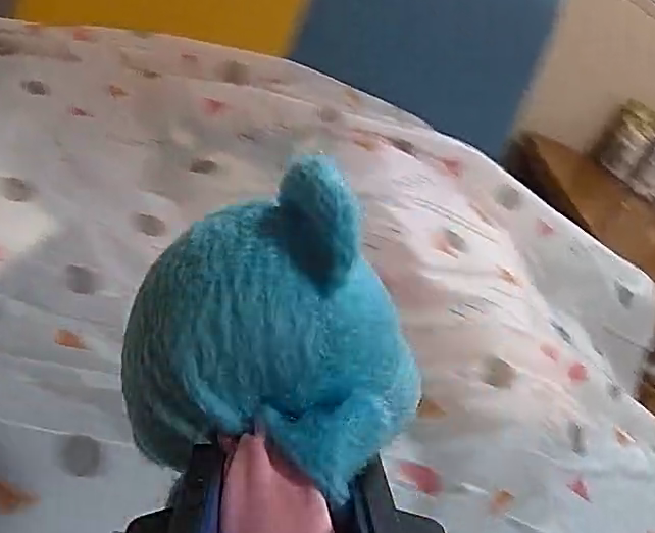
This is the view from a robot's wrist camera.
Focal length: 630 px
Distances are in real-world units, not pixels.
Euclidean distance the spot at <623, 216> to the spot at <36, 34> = 104.8 cm
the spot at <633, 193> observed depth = 126.5 cm
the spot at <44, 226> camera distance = 47.6 cm
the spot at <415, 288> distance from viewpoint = 56.1 cm
